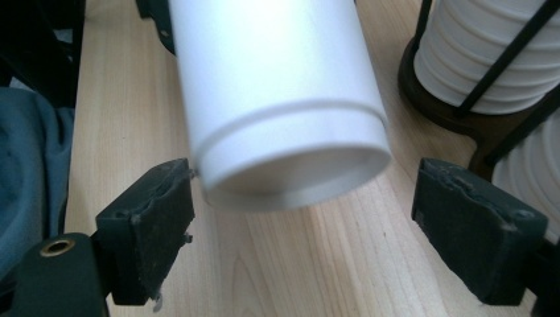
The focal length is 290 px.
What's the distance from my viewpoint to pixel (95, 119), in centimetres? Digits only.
25.4
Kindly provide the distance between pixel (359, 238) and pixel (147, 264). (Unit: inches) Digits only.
5.6
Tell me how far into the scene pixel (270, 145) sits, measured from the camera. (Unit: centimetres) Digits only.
8.3
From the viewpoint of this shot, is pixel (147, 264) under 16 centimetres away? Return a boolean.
True
